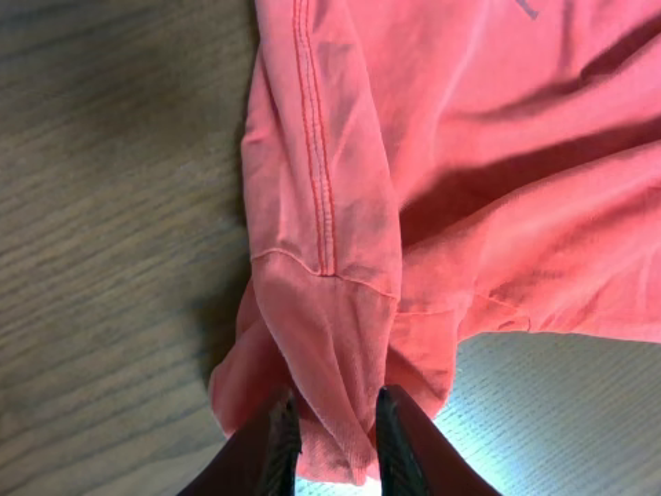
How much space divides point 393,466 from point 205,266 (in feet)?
0.500

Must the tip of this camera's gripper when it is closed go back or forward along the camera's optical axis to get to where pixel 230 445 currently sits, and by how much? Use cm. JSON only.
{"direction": "back", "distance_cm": 2.8}

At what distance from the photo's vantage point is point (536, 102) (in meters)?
0.233

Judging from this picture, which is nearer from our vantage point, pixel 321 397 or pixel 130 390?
pixel 321 397

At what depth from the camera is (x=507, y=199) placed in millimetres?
224

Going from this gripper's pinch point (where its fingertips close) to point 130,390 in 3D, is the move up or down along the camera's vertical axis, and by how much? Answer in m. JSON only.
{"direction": "down", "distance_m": 0.033}

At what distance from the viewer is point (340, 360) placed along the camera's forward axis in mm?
181

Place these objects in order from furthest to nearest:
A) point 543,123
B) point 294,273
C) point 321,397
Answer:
point 543,123 > point 294,273 > point 321,397

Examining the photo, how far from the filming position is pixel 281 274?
19.2cm

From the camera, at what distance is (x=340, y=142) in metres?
0.196

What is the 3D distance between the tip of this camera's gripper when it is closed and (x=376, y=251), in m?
0.107

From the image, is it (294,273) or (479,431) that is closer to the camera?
(294,273)

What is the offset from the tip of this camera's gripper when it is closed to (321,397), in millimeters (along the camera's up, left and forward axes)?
(-22, 4, 71)

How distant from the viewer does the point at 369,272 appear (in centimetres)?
19.3

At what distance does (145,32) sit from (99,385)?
0.530ft

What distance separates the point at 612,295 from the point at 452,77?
15.2 centimetres

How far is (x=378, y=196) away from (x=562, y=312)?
0.430 ft

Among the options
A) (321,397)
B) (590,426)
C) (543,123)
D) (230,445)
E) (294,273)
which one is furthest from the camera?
(590,426)

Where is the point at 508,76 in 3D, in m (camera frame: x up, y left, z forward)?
(0.089, -0.093, 0.229)

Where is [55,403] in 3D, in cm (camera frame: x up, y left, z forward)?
(-7.1, 12.6, 20.5)

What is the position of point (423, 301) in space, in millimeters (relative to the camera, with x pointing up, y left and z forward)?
(-26, -45, 216)

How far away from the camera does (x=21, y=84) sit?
0.191 m

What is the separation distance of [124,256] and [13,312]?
0.173 feet

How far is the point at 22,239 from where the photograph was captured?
0.196 metres

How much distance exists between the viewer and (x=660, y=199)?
0.243 metres

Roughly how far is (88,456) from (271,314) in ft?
0.383

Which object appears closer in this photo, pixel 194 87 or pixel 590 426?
pixel 194 87
